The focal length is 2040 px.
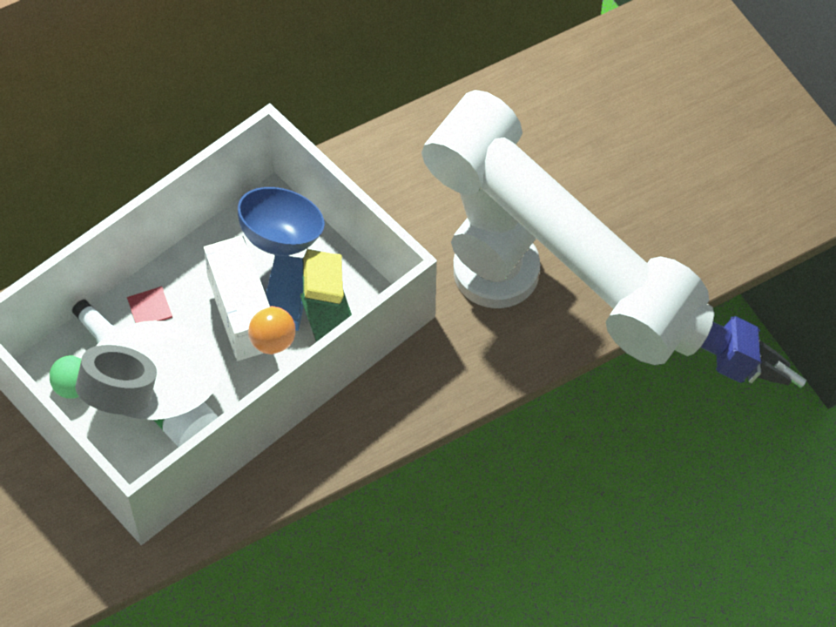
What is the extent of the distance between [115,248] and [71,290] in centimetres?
9.5

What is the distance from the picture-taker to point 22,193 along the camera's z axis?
3.66m

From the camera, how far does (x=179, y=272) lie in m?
3.32

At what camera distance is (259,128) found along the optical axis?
10.791 feet

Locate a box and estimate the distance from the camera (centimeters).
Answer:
[286, 286], 327.3 centimeters

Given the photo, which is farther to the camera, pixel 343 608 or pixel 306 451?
pixel 343 608

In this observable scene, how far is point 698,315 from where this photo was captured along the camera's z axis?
2944mm

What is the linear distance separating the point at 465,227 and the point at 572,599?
0.94 meters

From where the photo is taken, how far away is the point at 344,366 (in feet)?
10.37

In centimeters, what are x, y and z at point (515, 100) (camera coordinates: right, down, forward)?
(16.8, -36.6, 350.3)

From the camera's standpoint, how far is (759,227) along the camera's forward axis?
11.067 feet

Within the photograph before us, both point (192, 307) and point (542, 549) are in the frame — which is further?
point (542, 549)

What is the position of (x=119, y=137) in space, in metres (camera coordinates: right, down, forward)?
(-0.537, -0.318, 3.677)

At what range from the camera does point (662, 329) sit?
2.90 meters

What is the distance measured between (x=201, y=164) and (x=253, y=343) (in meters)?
0.34

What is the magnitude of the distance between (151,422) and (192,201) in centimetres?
37.4

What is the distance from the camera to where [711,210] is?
3390 millimetres

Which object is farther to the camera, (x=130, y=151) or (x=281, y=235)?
(x=130, y=151)
